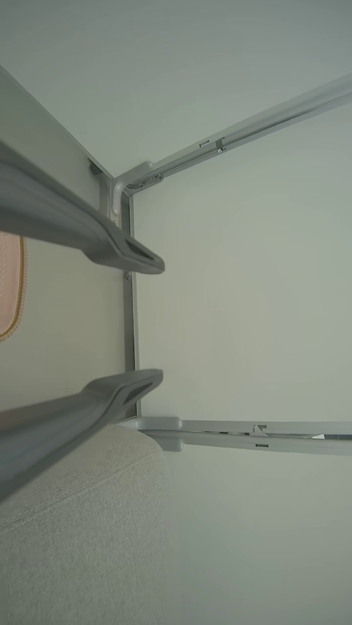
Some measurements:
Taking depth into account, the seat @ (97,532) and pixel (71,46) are 947 mm apart.
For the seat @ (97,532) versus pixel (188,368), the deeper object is pixel (188,368).
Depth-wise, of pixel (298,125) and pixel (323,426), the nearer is pixel (323,426).
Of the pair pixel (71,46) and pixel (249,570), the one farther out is pixel (249,570).
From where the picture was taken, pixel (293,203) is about 764 mm away.
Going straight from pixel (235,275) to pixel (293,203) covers 293 mm.
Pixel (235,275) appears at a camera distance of 805 mm.
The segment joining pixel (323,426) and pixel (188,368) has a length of 414 mm.
